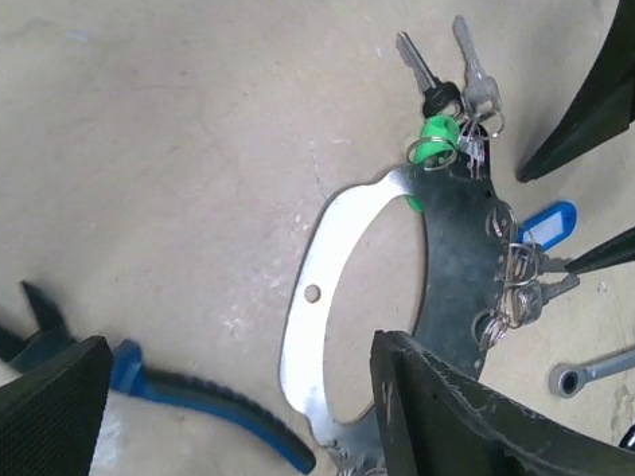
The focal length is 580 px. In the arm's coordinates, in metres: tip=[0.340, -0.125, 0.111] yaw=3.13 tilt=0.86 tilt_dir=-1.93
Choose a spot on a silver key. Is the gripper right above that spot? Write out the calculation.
Silver key: pixel (482, 90)
Spot straight below the gripper: (169, 294)
Gap right in the picture ≈ 0.163 m
Gap up in the picture ≈ 0.098 m
Picture right, in the arm's axes = (cos(yaw), sin(yaw)) = (cos(3.13), sin(3.13)) = (-1.000, 0.012)
Picture up, in the arm's axes = (-sin(yaw), cos(yaw)) = (-0.012, -1.000)
Move = gap right × picture right + gap up × picture up = 0.163 × (-1.000, 0.012) + 0.098 × (-0.012, -1.000) = (-0.164, -0.096) m
Goal = tip + move = (0.340, -0.125) + (-0.164, -0.096) = (0.176, -0.221) m
Distance to move = √((-0.164)² + (-0.096)²) = 0.190 m
Lined up (within 0.02 m)? 0.190 ≥ 0.02, so no
